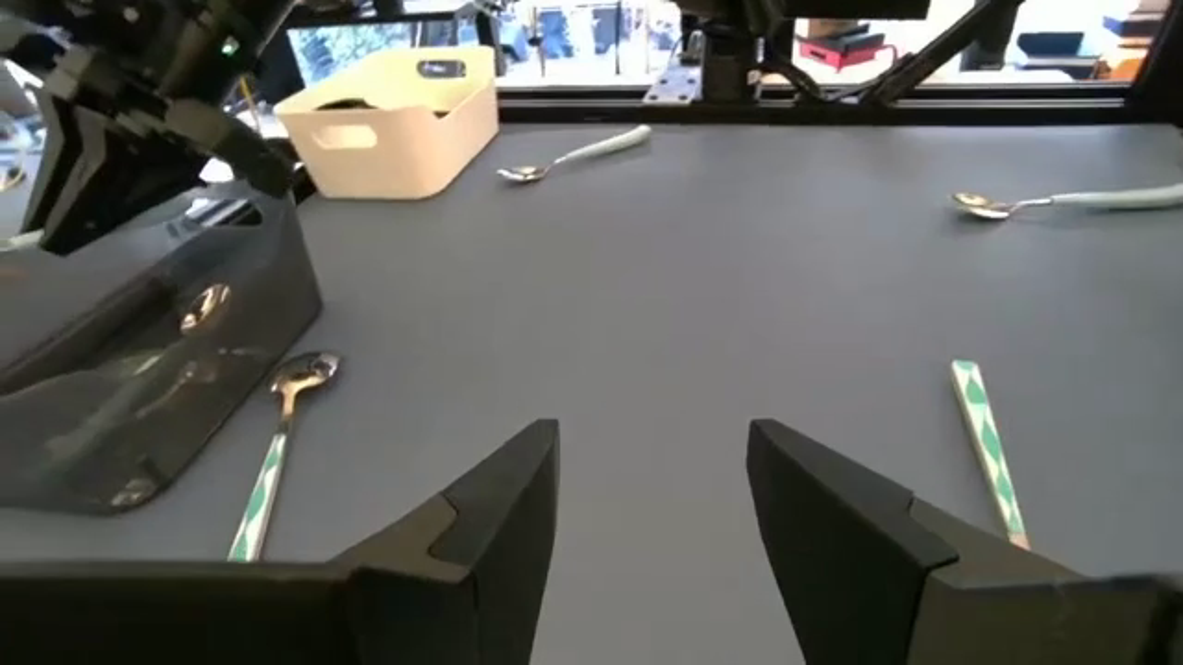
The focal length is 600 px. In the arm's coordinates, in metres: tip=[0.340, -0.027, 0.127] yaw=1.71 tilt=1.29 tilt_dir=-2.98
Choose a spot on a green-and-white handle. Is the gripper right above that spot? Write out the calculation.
Green-and-white handle: pixel (967, 375)
Spot straight below the gripper: below the image
Error right in the image ≈ 0.161 m
Error up in the image ≈ 0.143 m
Image right, in the arm's axes = (cos(yaw), sin(yaw)) = (cos(1.71), sin(1.71)) = (-0.139, 0.990)
Image up, in the arm's axes = (-sin(yaw), cos(yaw)) = (-0.990, -0.139)
Move = error right × image right + error up × image up = 0.161 × (-0.139, 0.990) + 0.143 × (-0.990, -0.139) = (-0.164, 0.140) m
Goal = tip + move = (0.340, -0.027) + (-0.164, 0.140) = (0.176, 0.113) m
Distance to move = √((-0.164)² + 0.140²) = 0.216 m
Lined up (within 0.02 m)? 0.216 ≥ 0.02, so no
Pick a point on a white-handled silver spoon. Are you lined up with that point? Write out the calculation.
White-handled silver spoon: pixel (524, 174)
Spot straight below the gripper: below the image
Error right in the image ≈ -0.083 m
Error up in the image ≈ 0.427 m
Image right, in the arm's axes = (cos(yaw), sin(yaw)) = (cos(1.71), sin(1.71)) = (-0.139, 0.990)
Image up, in the arm's axes = (-sin(yaw), cos(yaw)) = (-0.990, -0.139)
Move = error right × image right + error up × image up = -0.083 × (-0.139, 0.990) + 0.427 × (-0.990, -0.139) = (-0.411, -0.142) m
Goal = tip + move = (0.340, -0.027) + (-0.411, -0.142) = (-0.071, -0.169) m
Distance to move = √((-0.411)² + (-0.142)²) = 0.435 m
Lined up (within 0.02 m)? 0.435 ≥ 0.02, so no
